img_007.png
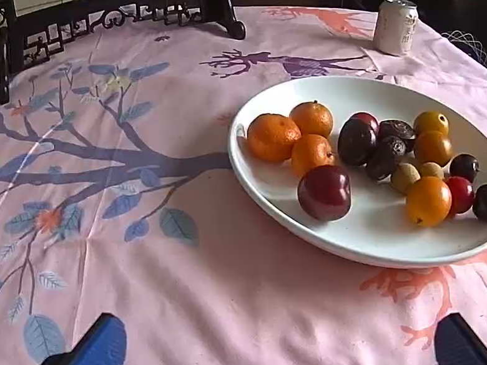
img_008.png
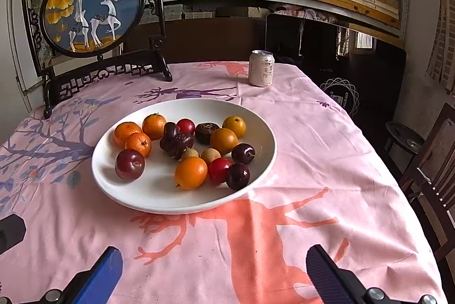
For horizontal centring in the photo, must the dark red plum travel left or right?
Right.
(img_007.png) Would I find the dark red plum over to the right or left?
Right.
